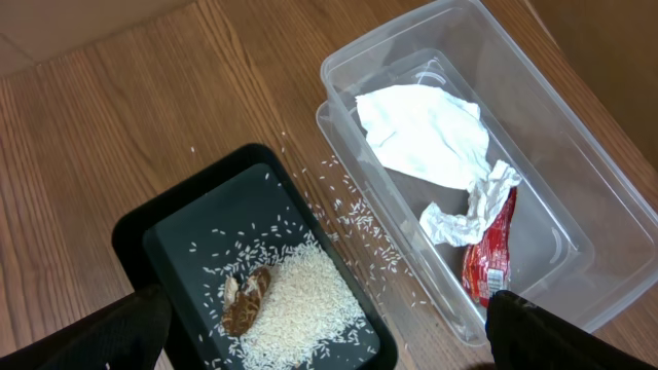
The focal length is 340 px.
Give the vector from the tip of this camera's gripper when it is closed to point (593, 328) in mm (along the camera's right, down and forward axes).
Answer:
(210, 79, 167)

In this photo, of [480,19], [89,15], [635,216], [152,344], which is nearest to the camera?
[152,344]

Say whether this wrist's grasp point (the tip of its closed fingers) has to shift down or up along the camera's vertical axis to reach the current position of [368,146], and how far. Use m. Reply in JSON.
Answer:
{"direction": "up", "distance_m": 0.071}

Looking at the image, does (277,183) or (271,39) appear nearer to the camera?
(277,183)

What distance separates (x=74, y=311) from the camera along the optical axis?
0.353 meters

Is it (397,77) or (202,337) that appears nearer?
(202,337)

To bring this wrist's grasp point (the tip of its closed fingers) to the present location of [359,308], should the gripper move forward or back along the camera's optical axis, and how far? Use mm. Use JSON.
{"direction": "forward", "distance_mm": 264}

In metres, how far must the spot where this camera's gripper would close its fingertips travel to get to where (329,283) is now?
0.278

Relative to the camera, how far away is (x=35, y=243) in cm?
37.0

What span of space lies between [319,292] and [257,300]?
6.6cm

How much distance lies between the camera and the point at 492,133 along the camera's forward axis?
420 mm

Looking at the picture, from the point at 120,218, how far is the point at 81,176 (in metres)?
0.099

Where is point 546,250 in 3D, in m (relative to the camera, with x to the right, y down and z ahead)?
(0.252, 0.074, 0.386)

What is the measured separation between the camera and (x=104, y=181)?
38.9 cm

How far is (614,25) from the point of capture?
394mm

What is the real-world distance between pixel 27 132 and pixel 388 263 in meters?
0.460

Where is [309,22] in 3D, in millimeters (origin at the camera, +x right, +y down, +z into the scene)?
(-28, -224, 453)

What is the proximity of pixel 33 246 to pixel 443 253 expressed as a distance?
0.459 m

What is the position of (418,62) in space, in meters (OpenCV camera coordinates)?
(0.113, -0.159, 0.425)

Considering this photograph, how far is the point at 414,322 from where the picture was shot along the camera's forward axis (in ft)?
1.183

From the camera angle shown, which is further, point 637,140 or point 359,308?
point 637,140

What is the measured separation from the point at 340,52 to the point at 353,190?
0.154 meters

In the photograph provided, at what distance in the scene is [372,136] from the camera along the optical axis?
0.395m

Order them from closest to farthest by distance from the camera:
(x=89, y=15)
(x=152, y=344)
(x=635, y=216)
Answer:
(x=152, y=344)
(x=635, y=216)
(x=89, y=15)

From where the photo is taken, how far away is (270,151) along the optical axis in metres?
0.386

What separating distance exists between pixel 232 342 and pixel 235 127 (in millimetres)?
245

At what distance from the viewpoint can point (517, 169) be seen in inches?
16.20
